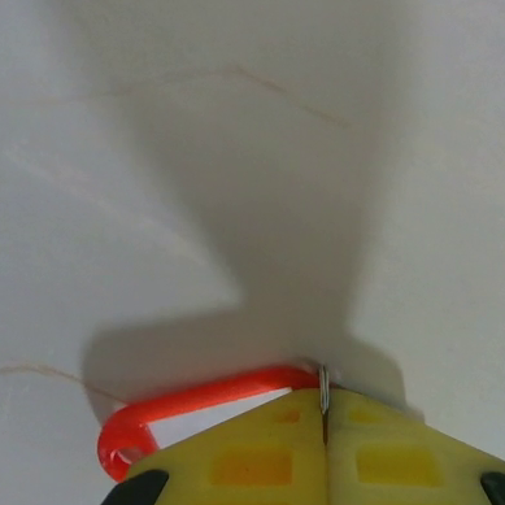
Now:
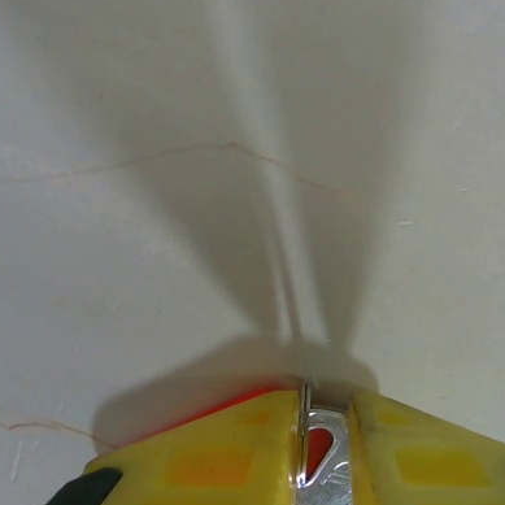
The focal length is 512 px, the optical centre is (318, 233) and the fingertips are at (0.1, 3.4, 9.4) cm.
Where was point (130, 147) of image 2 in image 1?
[131, 72]
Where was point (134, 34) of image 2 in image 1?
out of view
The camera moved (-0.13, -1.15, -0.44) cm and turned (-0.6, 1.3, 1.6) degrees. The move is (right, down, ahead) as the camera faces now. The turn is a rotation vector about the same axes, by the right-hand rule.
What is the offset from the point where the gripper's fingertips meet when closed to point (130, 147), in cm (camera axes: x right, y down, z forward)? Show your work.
Match in image 1: (131, 72)
Lens distortion: small
Corrected for the turn = (131, 72) rotated by (0.6, -1.3, -1.6) degrees = (113, 70)
Parallax in y = 70 − 147 = -77 px
Pixels from centre = 70 − 233 = -163 px
Depth = (focal length × move down − pixels from centre × move ahead) / parallax = (512 × (-1.15) − (-163) × (-0.44)) / (-77) = (-588.8 − 71.72) / (-77) = -660.52 / (-77) = 8.6 cm
Right of the camera = (x − centre x) × depth / focal length = (130 − 318) × 8.6 / 512 = -3.2 cm
Down from the camera = (y − centre y) × depth / focal length = (147 − 233) × 8.6 / 512 = -1.4 cm
From the fingertips = (right, down, depth) − fingertips = (-3.2, -1.4, 8.6) − (0.1, 3.4, 9.4) = (-3.3, -4.8, -0.8) cm
Between the fingers? no
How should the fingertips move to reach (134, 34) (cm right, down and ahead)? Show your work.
Match in image 1: out of view, so can't triangulate
Estimated depth ≈ 8.0 cm
Right of the camera = (x − centre x) × depth / focal length = (134 − 318) × 8.0 / 512 = -2.9 cm
Down from the camera = (y − centre y) × depth / focal length = (34 − 233) × 8.0 / 512 = -3.1 cm
From the fingertips = (right, down, depth) − fingertips = (-2.9, -3.1, 8.0) − (0.1, 3.4, 9.4) = (-3.0, -6.5, -1.4) cm
Between the fingers? no
